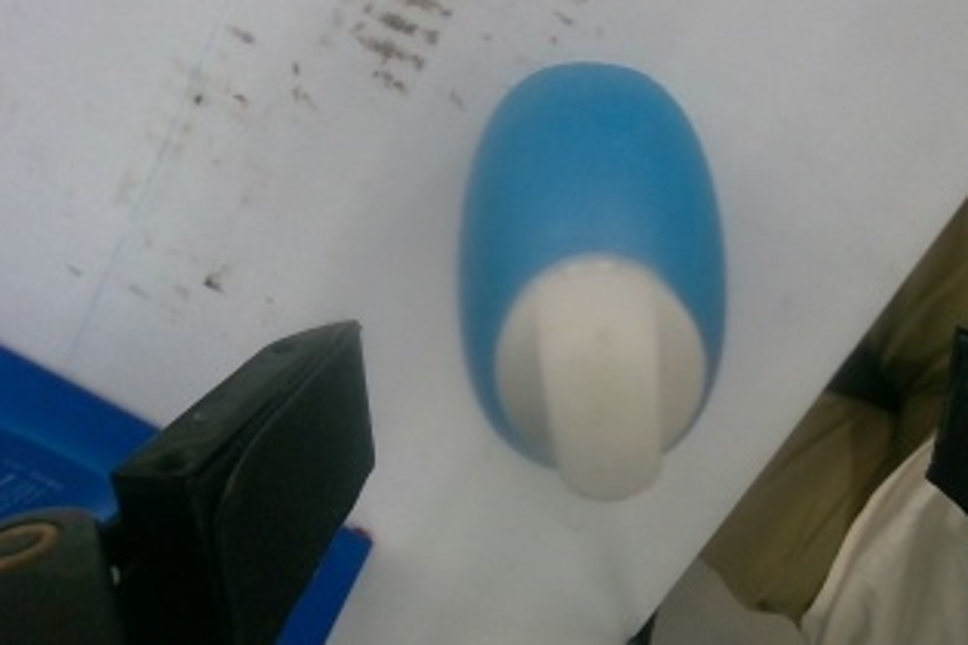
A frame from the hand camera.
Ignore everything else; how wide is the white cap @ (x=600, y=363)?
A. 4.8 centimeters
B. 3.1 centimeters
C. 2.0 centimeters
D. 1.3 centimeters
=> B
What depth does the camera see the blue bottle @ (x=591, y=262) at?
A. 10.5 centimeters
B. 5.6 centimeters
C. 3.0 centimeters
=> A
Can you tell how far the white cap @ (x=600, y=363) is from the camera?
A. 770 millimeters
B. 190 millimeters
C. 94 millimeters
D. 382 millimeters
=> C
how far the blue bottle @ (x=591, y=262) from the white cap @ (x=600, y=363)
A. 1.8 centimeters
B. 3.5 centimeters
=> A
